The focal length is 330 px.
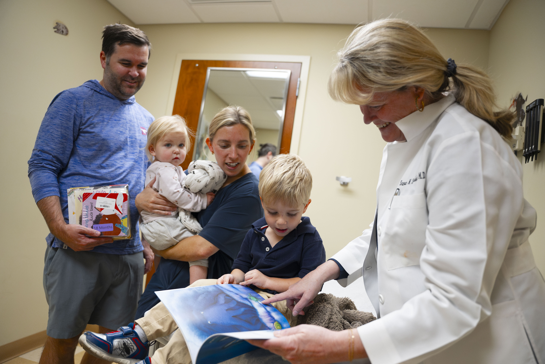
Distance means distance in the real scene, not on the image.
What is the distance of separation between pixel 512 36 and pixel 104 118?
9.12ft

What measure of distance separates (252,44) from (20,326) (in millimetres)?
3120

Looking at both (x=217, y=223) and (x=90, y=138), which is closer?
(x=217, y=223)

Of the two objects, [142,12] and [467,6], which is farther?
[142,12]

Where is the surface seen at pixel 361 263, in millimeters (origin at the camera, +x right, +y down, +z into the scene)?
(297, 273, 1097)

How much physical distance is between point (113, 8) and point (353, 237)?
3215 mm

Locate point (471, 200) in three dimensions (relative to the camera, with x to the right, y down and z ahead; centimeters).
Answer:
(40, 4, 66)

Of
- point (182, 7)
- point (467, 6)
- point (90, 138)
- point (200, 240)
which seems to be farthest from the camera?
point (182, 7)

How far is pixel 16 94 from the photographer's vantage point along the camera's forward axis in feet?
8.07

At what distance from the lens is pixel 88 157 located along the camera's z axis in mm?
1715

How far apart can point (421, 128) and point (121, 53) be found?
5.35 ft

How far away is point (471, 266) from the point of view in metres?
0.64

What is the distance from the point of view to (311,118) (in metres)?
3.10

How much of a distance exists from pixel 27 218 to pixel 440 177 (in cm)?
298

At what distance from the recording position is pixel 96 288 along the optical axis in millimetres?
1683

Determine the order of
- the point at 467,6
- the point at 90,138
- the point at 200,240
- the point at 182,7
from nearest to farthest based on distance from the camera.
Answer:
the point at 200,240 < the point at 90,138 < the point at 467,6 < the point at 182,7

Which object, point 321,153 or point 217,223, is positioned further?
point 321,153

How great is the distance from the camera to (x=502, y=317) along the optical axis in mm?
722

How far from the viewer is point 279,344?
71 centimetres

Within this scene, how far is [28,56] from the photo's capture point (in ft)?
8.27

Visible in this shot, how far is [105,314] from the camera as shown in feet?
5.76

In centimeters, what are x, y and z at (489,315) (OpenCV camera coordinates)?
(47, 29, 70)

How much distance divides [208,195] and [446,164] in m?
1.16
